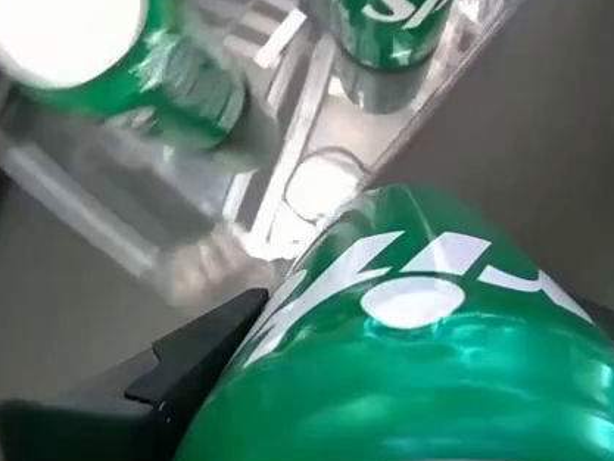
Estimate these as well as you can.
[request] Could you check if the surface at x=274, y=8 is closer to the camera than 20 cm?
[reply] no
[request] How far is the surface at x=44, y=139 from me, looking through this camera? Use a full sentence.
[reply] Seen from the camera, the surface at x=44, y=139 lies at a depth of 31.1 cm.
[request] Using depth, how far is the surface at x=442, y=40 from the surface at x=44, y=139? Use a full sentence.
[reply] Between the surface at x=442, y=40 and the surface at x=44, y=139, the distance is 25.0 cm.
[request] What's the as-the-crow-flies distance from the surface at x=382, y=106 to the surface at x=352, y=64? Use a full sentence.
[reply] The direct distance between the surface at x=382, y=106 and the surface at x=352, y=64 works out to 3.2 cm.
